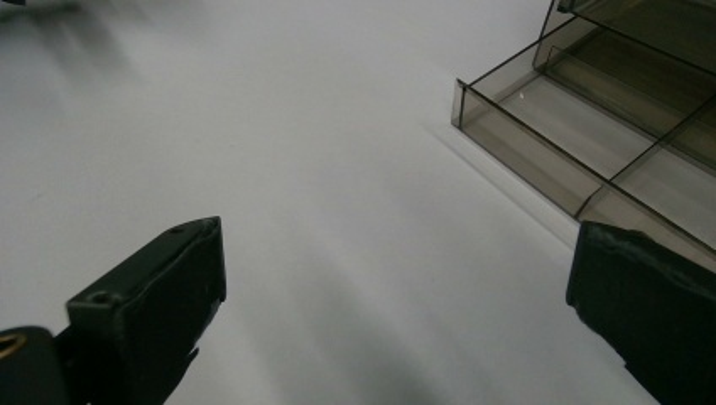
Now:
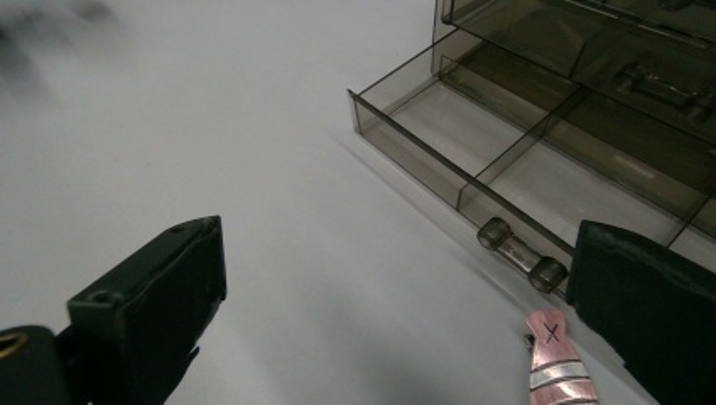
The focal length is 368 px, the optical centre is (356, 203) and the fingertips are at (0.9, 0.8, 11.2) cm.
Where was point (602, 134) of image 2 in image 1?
out of view
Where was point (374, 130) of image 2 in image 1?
[474, 124]
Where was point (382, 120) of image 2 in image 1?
[491, 112]
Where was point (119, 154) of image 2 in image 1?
[199, 134]
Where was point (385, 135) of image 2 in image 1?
[486, 130]
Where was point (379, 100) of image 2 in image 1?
[483, 92]
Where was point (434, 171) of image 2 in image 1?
[545, 172]
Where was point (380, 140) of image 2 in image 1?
[481, 136]
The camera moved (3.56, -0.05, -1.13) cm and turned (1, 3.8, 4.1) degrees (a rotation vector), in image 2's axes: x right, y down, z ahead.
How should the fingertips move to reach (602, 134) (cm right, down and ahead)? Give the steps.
Match in image 1: out of view, so can't triangulate
Depth ~ 19.0 cm
Right of the camera = (x - centre x) * depth / focal length = (602 - 356) * 19.0 / 368 = 12.7 cm
Down from the camera = (y - centre y) * depth / focal length = (134 - 203) * 19.0 / 368 = -3.6 cm
From the fingertips = (right, down, depth) - fingertips = (12.7, -3.6, 19.0) - (0.9, 0.8, 11.2) = (11.8, -4.4, 7.8) cm
Between the fingers? no
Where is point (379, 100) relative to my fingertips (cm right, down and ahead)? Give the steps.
Match in image 1: (483, 92)
Lens distortion: small
Corrected for the turn = (483, 92) rotated by (-1, -3.8, -4.1) degrees = (448, 93)
Shift in x = 448 - 379 = 69 px
Pixels from centre = 448 - 356 = 92 px
Depth = (focal length * move right - pixels from centre * move ahead) / shift = (368 * 3.56 - 92 * (-1.13)) / 69 = (1310.08 - (-103.96)) / 69 = 1414.04 / 69 = 20.5 cm
Right of the camera = (x - centre x) * depth / focal length = (379 - 356) * 20.5 / 368 = 1.3 cm
Down from the camera = (y - centre y) * depth / focal length = (100 - 203) * 20.5 / 368 = -5.7 cm
From the fingertips = (right, down, depth) - fingertips = (1.3, -5.7, 20.5) - (0.9, 0.8, 11.2) = (0.4, -6.5, 9.3) cm
Between the fingers? no
